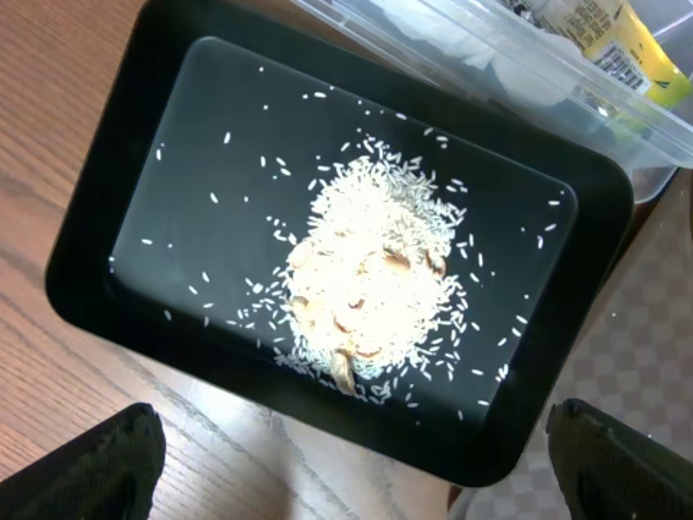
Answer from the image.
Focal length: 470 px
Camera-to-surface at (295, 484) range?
29.5cm

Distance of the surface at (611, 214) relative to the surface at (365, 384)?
16.7cm

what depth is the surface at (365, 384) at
28.5cm

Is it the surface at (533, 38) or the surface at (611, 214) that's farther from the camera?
the surface at (611, 214)

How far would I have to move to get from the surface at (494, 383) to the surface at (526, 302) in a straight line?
5.3cm

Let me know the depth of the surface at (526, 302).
27.8cm

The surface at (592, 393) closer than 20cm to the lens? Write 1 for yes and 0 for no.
0

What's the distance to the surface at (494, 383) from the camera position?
28.3cm

